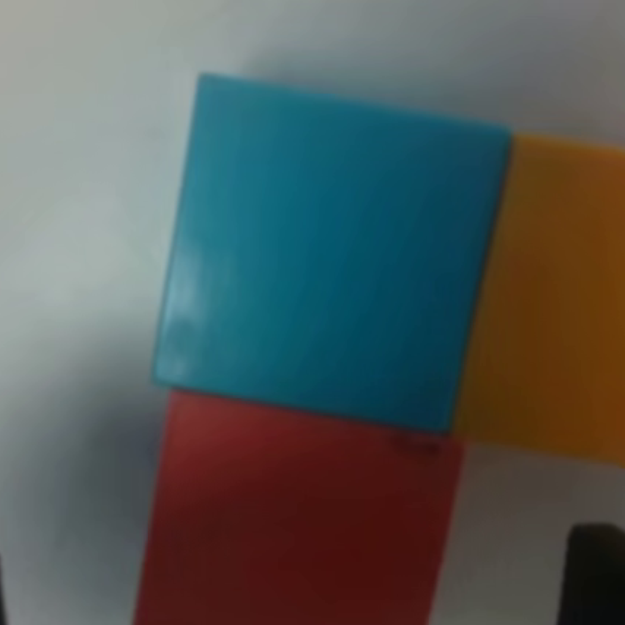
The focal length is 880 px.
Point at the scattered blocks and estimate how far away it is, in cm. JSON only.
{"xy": [337, 426], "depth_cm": 11.9}
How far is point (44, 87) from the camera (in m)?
0.155
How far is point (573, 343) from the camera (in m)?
0.120
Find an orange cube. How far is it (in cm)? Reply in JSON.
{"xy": [608, 308], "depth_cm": 12.0}
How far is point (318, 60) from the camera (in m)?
0.152
